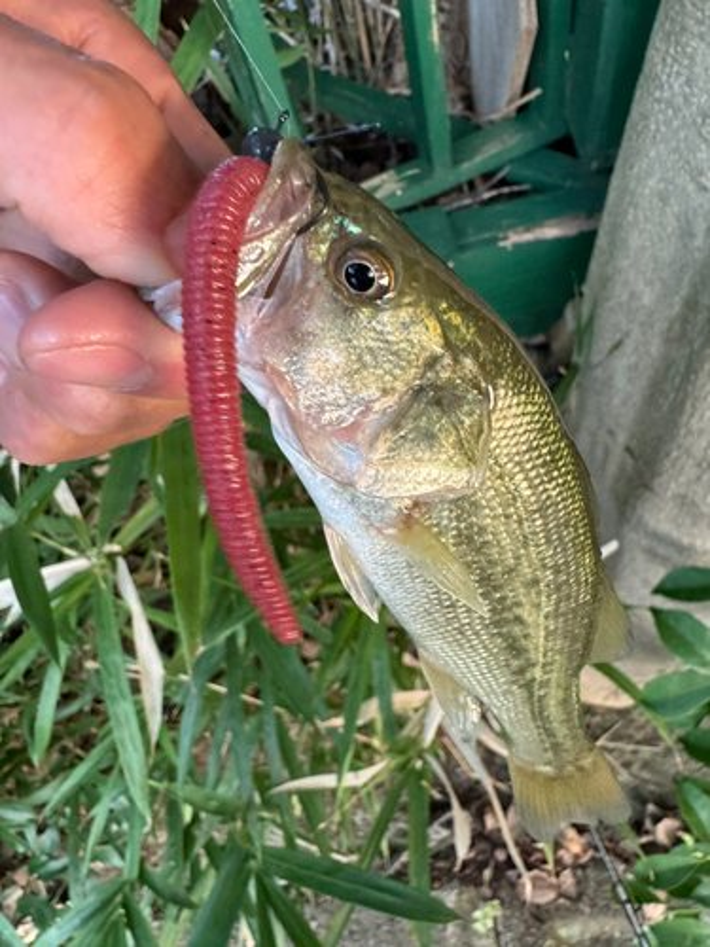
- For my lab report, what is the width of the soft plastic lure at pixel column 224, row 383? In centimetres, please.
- About 0.9 cm across.
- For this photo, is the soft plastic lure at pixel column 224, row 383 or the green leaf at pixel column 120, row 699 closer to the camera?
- The soft plastic lure is in front.
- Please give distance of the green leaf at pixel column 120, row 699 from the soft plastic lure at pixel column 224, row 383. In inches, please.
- Somewhere around 7.0 in.
